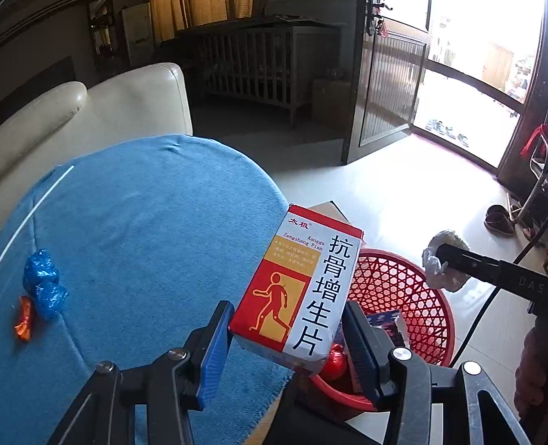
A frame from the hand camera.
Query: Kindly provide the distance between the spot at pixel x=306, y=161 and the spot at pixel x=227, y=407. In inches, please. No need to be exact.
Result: About 59 in
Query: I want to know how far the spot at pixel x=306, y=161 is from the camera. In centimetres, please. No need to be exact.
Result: About 154 cm
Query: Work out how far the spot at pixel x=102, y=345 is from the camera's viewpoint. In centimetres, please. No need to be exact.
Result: About 22 cm
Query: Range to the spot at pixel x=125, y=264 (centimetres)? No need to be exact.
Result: About 30 cm
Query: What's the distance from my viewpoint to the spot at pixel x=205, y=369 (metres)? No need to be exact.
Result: About 0.07 m
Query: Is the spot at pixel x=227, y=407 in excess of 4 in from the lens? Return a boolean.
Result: True
